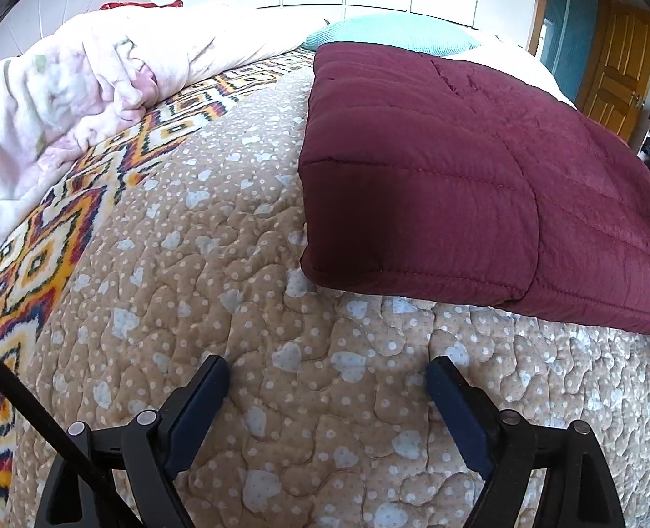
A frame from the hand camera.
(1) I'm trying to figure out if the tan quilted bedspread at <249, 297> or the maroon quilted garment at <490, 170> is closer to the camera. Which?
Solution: the maroon quilted garment
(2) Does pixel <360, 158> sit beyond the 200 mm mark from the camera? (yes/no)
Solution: no
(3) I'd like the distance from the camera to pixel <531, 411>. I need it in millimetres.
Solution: around 91 mm
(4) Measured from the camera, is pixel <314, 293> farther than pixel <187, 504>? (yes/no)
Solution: yes
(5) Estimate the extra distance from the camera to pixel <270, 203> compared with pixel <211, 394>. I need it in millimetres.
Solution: around 84 mm
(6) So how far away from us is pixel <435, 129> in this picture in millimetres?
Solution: around 101 mm
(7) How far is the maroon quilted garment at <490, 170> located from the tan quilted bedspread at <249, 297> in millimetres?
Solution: around 120 mm
